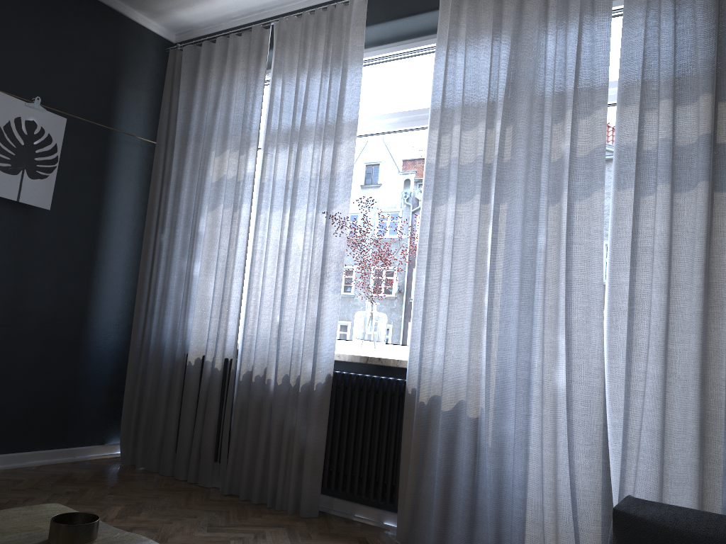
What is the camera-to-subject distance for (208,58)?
4.09 meters

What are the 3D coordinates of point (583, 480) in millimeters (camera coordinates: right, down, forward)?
(853, 768, 2428)

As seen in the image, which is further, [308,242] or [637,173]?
[308,242]

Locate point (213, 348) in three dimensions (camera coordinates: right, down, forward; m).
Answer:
(-0.89, 0.39, 3.74)

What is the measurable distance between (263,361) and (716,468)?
2200 mm

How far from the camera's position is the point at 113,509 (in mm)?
3012

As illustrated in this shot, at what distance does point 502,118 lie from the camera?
2.86 m

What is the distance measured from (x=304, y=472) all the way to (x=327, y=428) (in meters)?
0.24

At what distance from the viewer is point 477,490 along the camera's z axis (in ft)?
8.91

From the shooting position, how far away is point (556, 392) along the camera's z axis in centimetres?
257

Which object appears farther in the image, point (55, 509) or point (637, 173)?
point (637, 173)

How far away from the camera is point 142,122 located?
14.3 feet

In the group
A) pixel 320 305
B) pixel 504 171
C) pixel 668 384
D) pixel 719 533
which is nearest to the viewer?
pixel 719 533

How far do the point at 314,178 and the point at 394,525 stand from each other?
1.84 m

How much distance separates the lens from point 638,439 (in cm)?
239

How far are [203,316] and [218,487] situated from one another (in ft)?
3.30

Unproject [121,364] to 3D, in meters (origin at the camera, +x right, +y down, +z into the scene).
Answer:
(-1.64, 0.56, 4.27)

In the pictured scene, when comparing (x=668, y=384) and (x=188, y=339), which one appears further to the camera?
(x=188, y=339)

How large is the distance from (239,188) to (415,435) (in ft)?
5.96

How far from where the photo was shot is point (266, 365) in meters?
3.48

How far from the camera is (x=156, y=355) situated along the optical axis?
13.1ft

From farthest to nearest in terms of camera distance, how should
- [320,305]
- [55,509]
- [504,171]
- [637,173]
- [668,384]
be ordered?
[320,305] → [504,171] → [637,173] → [668,384] → [55,509]

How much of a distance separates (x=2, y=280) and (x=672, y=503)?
11.6ft
